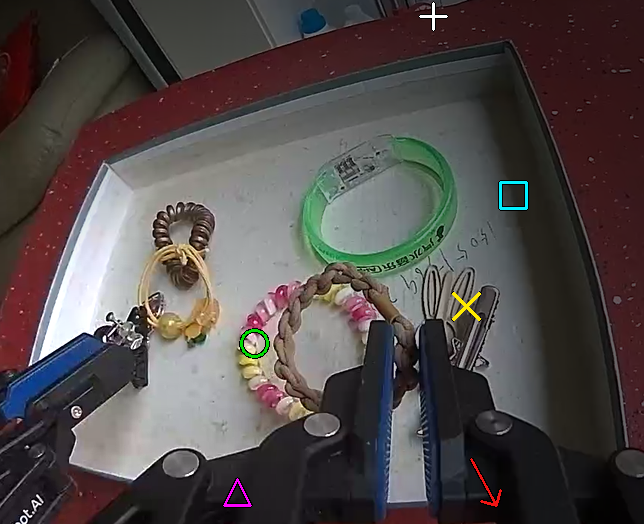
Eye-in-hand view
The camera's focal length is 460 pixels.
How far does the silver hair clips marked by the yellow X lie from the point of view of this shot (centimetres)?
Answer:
17.9 centimetres
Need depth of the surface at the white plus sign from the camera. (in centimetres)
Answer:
31.0 centimetres
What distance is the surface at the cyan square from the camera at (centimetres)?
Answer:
19.6 centimetres
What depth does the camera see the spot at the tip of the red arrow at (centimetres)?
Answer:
6.8 centimetres
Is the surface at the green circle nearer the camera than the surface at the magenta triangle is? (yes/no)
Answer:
no
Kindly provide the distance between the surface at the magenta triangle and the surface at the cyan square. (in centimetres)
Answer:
17.6 centimetres
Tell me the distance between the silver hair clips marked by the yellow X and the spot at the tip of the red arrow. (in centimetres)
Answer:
11.8 centimetres
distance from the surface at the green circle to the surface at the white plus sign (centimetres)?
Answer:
27.2 centimetres
